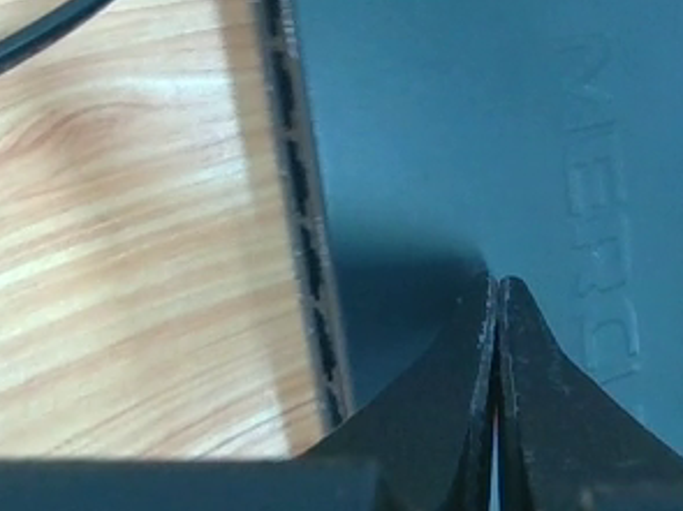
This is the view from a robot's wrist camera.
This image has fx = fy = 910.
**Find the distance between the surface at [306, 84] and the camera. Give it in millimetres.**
135

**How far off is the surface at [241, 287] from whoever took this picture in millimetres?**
165

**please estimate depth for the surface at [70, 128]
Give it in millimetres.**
151

